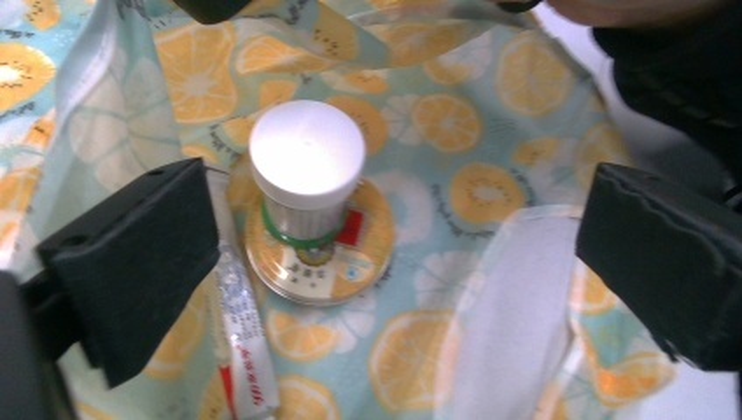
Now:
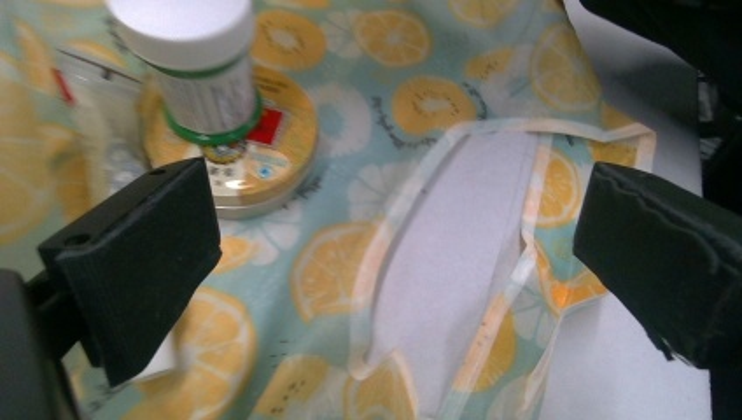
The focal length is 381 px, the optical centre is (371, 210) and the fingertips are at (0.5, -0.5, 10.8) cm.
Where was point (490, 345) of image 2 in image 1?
out of view
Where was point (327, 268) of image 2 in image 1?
[400, 355]
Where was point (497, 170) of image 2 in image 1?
[544, 256]
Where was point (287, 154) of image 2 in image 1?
[370, 256]
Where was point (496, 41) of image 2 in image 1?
[542, 130]
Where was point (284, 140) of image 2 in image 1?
[366, 242]
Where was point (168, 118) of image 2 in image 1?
[266, 219]
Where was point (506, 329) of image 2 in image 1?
[559, 415]
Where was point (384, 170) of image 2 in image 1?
[445, 258]
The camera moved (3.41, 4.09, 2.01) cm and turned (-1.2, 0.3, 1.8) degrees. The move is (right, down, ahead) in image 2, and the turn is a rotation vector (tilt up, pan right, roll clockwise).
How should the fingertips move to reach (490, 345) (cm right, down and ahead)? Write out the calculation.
In image 1: out of view, so can't triangulate
Depth by eye ≈ 16.1 cm
Right of the camera = (x − centre x) × depth / focal length = (490 − 371) × 16.1 / 381 = 5.0 cm
Down from the camera = (y − centre y) × depth / focal length = (345 − 210) × 16.1 / 381 = 5.7 cm
From the fingertips = (right, down, depth) − fingertips = (5.0, 5.7, 16.1) − (0.5, -0.5, 10.8) = (4.5, 6.2, 5.3) cm
Between the fingers? no
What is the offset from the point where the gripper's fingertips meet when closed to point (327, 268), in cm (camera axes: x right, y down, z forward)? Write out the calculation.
In image 1: (400, 355)
Lens distortion: small
With the camera's turn undone = (400, 355) rotated by (1.2, -0.3, -1.8) degrees = (402, 345)
Parallax in y = 345 − 268 = 77 px
Pixels from centre = 345 − 210 = 135 px
Depth = (focal length × move down − pixels from centre × move ahead) / parallax = (381 × 4.09 − 135 × 2.01) / 77 = (1558.29 − 271.35) / 77 = 1286.94 / 77 = 16.7 cm
Right of the camera = (x − centre x) × depth / focal length = (327 − 371) × 16.7 / 381 = -1.9 cm
Down from the camera = (y − centre y) × depth / focal length = (268 − 210) × 16.7 / 381 = 2.5 cm
From the fingertips = (right, down, depth) − fingertips = (-1.9, 2.5, 16.7) − (0.5, -0.5, 10.8) = (-2.4, 3.0, 5.9) cm
Between the fingers? no
